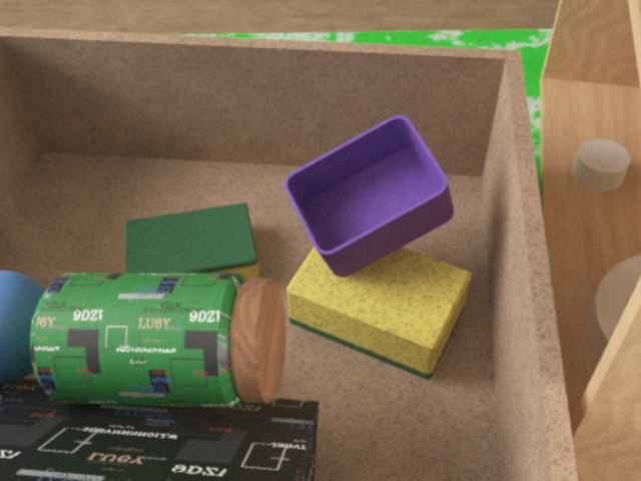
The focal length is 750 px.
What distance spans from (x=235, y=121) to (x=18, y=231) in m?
0.192

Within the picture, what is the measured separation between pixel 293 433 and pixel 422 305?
0.146m

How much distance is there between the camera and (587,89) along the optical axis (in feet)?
2.257

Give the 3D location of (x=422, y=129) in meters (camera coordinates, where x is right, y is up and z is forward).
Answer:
(0.081, 0.088, 0.594)

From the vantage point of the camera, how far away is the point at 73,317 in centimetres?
37.7

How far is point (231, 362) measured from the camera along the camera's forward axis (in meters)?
0.366

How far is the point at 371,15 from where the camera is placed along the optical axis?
98.63 inches

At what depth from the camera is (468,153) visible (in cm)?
60.7

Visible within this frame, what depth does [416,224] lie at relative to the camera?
1.587 feet

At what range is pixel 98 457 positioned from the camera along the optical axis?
0.335 metres

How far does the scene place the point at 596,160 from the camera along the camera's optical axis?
59.5 centimetres

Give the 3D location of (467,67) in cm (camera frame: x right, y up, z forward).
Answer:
(10.7, 12.6, 54.6)

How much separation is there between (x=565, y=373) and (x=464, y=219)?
0.153 meters

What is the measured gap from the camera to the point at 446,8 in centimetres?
252.7

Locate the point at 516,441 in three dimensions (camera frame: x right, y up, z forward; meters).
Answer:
(0.108, -0.111, 0.414)

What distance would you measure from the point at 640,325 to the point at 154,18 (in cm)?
243.9

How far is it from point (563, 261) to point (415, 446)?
0.187 metres
